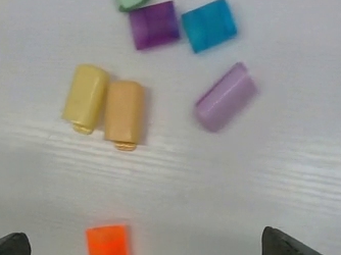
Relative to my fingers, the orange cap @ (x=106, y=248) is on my left.
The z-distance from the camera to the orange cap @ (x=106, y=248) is 27.0 cm.
